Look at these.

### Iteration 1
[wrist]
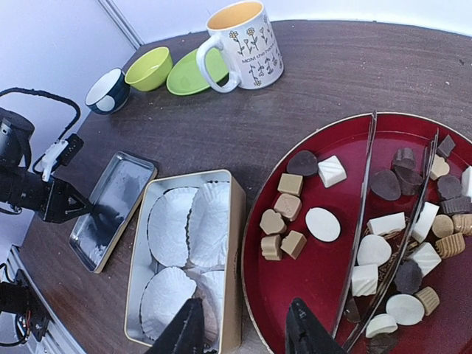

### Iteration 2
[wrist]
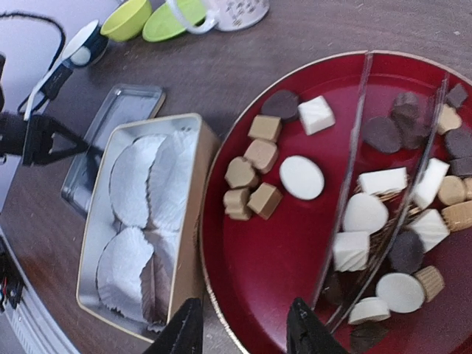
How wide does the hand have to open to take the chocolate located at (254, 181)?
~2.6cm

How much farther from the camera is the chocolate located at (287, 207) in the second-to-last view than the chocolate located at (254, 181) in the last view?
4.9cm

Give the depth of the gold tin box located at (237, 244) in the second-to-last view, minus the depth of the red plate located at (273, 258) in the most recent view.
5.5cm

